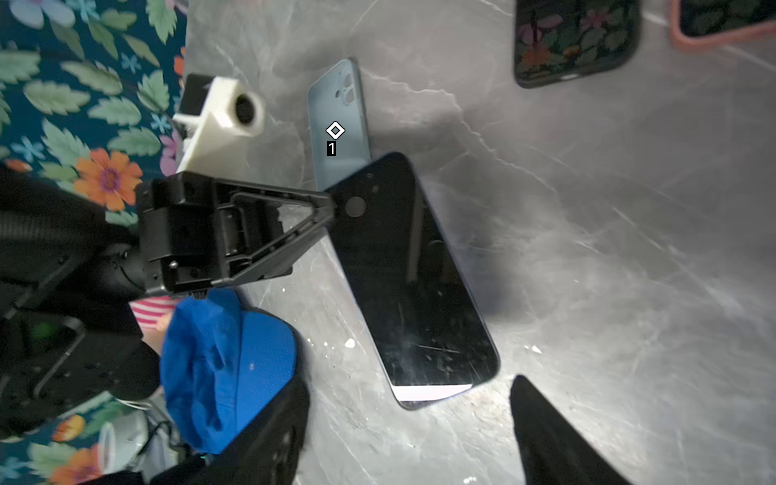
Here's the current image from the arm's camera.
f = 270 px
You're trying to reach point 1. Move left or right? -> Left, I think.
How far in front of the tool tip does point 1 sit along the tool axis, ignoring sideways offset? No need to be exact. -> Estimated 27 cm.
